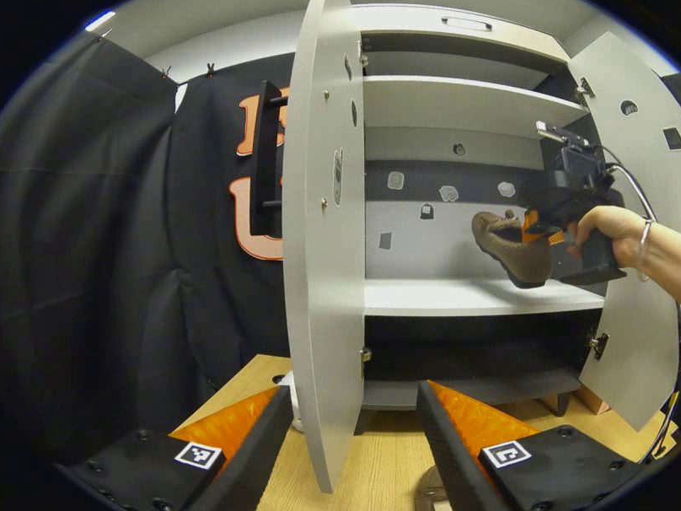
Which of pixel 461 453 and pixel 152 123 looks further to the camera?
pixel 152 123

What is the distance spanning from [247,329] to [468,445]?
941 millimetres

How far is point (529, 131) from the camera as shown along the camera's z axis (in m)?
0.53

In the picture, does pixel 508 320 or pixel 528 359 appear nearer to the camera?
pixel 528 359

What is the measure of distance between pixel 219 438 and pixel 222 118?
1.12 meters

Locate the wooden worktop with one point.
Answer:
(364, 481)

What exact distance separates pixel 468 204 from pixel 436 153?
0.17 m

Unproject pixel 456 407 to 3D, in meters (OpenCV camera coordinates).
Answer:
(0.056, 0.085, 0.104)

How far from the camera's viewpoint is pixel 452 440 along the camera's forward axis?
0.253ft

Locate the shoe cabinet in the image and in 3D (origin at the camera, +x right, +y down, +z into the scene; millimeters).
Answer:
(465, 102), at (271, -392, 460)

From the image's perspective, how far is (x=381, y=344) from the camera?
623 mm

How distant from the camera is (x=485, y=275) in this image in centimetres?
63.1

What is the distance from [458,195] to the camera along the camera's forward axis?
62.7cm

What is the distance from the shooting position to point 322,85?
0.16 metres

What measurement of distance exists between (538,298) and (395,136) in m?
0.56

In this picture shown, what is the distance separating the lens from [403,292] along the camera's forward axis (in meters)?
0.50

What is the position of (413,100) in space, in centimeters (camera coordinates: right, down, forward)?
(15.6, -39.5, 49.3)

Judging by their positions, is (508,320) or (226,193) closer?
(508,320)

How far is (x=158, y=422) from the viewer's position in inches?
26.96
